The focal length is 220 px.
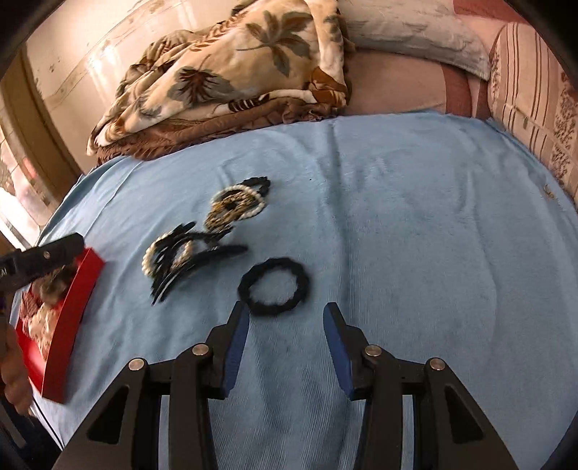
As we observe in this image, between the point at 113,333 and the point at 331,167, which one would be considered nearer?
the point at 113,333

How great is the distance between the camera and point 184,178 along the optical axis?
333mm

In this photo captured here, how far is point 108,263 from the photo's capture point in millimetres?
247

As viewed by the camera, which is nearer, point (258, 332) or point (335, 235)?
point (258, 332)

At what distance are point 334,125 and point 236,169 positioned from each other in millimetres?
197

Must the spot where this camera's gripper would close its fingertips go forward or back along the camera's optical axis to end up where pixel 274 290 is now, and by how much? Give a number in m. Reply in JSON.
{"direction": "forward", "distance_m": 0.048}

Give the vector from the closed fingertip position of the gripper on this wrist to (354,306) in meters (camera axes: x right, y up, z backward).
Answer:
(0.050, -0.006, -0.026)

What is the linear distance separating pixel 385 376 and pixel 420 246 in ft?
0.487

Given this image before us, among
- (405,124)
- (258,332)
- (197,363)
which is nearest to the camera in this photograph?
(197,363)

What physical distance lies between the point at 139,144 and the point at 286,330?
1.999ft

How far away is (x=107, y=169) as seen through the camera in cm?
46.4

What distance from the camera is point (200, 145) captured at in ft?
1.389

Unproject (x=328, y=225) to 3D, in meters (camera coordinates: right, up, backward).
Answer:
(0.040, 0.022, -0.203)

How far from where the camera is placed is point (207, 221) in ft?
0.735

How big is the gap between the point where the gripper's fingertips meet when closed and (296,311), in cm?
3.5

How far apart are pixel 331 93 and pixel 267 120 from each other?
14.3 centimetres

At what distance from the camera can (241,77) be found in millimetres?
317

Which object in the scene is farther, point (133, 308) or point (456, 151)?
point (456, 151)

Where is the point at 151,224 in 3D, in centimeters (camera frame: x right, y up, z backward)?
(-19.1, 3.5, -27.3)

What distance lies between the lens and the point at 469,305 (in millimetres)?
128

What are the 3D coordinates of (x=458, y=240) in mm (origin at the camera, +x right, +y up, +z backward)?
(165, 8, -164)

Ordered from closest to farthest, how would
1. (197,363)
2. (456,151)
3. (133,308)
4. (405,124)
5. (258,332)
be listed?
1. (197,363)
2. (258,332)
3. (133,308)
4. (456,151)
5. (405,124)

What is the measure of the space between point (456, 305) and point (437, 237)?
0.069 metres

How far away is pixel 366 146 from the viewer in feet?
0.929

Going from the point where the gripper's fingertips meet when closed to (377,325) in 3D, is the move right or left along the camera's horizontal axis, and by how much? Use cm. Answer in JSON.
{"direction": "right", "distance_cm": 6.5}

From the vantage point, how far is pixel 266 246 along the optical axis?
208 mm

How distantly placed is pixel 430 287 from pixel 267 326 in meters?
0.133
